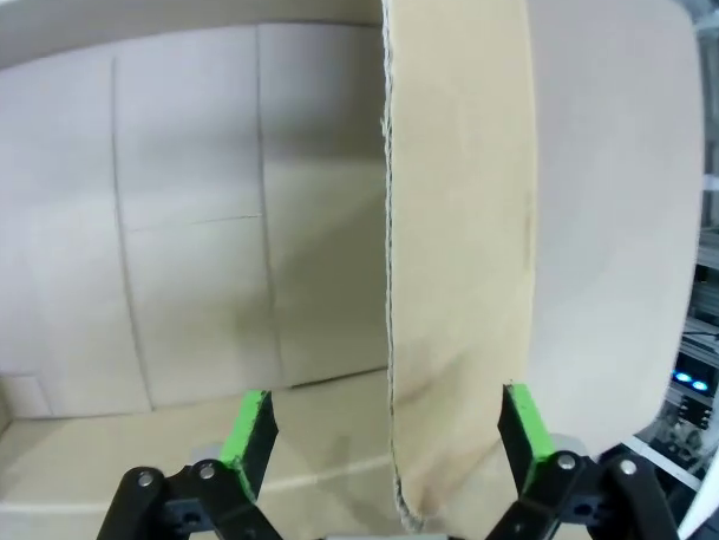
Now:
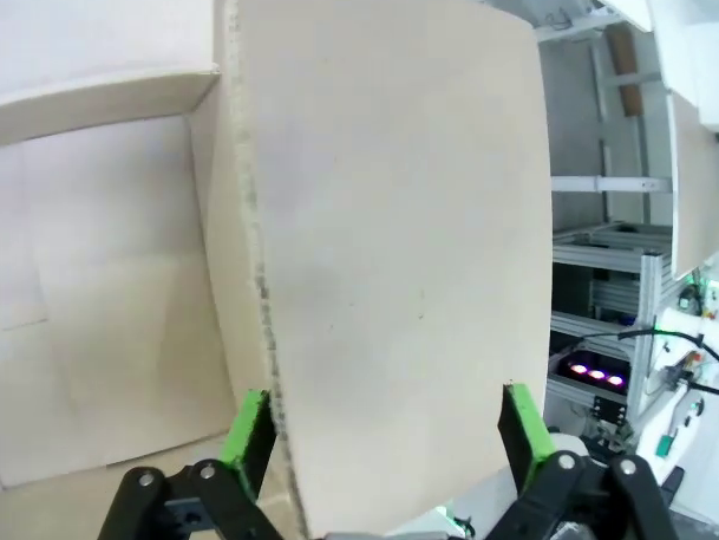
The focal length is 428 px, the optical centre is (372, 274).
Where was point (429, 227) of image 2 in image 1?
[616, 184]
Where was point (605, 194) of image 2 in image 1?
[710, 195]
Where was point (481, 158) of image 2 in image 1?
[656, 129]
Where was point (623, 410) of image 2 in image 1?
[708, 413]
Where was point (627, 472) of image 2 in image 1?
on the gripper
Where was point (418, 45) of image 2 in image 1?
[613, 16]
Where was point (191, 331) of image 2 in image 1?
hidden
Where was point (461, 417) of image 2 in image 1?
[609, 376]
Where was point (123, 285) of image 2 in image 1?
[357, 187]
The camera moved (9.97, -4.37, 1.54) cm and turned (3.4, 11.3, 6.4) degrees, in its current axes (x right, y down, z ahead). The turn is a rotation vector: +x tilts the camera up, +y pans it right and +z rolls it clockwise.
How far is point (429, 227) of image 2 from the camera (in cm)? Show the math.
Same point in image 1: (616, 184)
Lens distortion: too large to triangulate
Depth: about 39.7 cm
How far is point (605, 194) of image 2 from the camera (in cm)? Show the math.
Same point in image 1: (710, 195)
Lens distortion: too large to triangulate
Depth: about 202.7 cm
